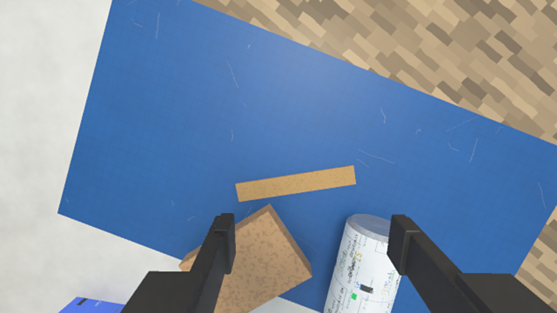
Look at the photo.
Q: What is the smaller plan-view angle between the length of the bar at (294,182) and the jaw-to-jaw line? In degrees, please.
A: 10°
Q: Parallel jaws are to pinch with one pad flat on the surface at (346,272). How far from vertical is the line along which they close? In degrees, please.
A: 56°
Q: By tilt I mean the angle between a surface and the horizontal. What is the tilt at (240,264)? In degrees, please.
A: 0°
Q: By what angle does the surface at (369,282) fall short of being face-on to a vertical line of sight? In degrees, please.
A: 15°
